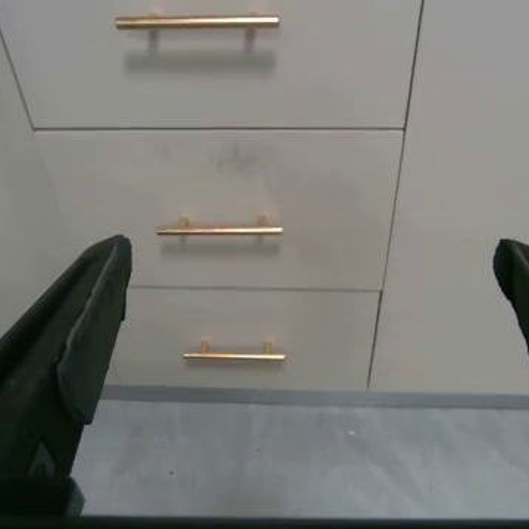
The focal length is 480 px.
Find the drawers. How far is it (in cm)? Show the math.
Location: (218, 206)
Edges: (62, 210), (390, 210)
Size in pixels = 390 - 62 = 328 px
Actual size ≈ 40.3 cm
Depth = focal length × actual size / size in pixels = 480 × 40.3 / 328 = 59.0 cm
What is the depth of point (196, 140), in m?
0.530
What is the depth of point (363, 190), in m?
0.566
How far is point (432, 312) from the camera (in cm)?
69.2
